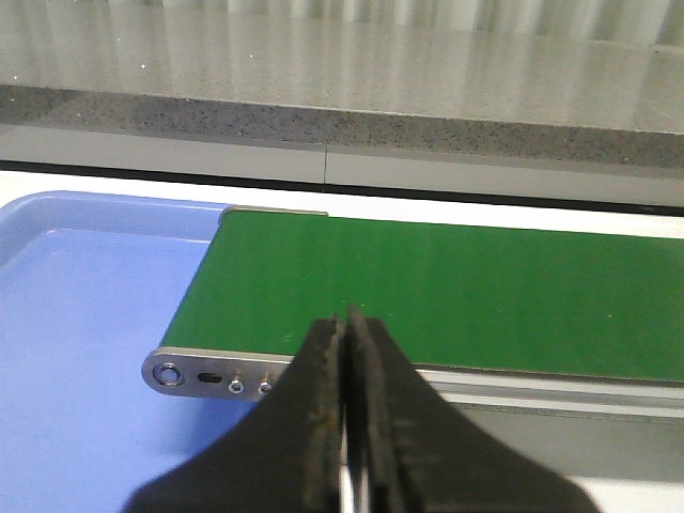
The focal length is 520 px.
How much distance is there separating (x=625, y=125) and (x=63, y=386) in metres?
0.545

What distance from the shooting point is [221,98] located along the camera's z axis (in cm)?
53.9

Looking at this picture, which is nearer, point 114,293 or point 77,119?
point 114,293

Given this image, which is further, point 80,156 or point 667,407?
point 80,156

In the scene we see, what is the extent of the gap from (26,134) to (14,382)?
340 mm

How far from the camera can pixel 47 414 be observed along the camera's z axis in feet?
1.002

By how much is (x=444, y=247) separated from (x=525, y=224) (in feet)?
0.664

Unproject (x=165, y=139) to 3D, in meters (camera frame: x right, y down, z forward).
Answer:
(-0.190, -0.100, 0.562)

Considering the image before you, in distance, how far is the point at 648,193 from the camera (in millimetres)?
576

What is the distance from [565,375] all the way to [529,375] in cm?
1.8

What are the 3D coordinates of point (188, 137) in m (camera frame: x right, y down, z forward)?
(-0.164, -0.101, 0.558)

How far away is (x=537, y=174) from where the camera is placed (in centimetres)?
56.7

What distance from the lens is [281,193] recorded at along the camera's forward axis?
56.4 centimetres

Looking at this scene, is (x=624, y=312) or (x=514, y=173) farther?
(x=514, y=173)

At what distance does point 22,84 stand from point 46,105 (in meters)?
0.028

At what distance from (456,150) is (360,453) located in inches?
19.08

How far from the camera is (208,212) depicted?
464 millimetres

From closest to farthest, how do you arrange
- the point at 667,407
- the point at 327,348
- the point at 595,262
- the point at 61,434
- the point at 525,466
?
the point at 525,466, the point at 327,348, the point at 667,407, the point at 61,434, the point at 595,262

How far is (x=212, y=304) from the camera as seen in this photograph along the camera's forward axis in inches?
11.44

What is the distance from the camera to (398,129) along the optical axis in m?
0.540

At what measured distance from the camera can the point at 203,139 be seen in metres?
0.560

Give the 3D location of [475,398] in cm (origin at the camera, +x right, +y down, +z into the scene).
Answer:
(6.6, 8.3, 26.4)

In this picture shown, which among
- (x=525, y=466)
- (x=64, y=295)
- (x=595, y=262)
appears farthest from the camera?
(x=64, y=295)
